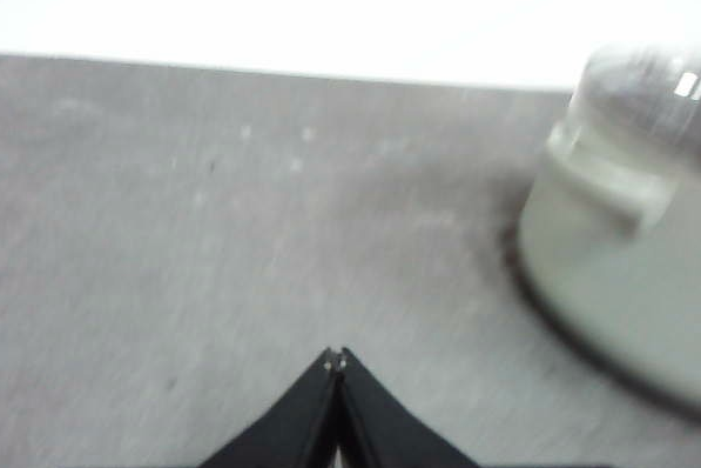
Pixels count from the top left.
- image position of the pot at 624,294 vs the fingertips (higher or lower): higher
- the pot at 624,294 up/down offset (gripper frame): down by 1.8 in
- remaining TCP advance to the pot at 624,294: 5.8 in
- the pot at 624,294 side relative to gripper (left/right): right
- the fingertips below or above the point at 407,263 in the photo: below
